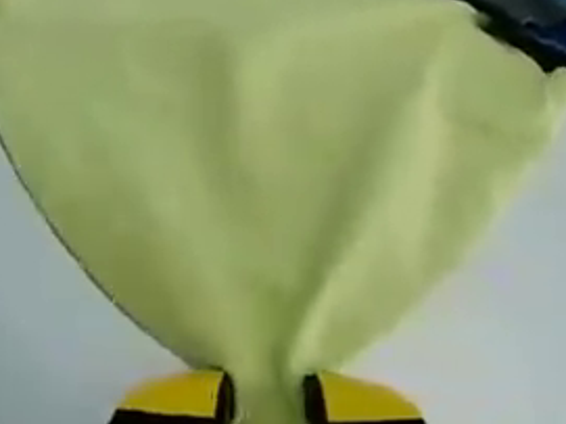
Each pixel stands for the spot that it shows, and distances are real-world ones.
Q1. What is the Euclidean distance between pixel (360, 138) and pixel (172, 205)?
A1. About 2.8 inches.

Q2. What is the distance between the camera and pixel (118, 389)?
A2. About 4.6 inches.

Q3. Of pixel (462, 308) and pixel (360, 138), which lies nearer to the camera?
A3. Pixel (462, 308).

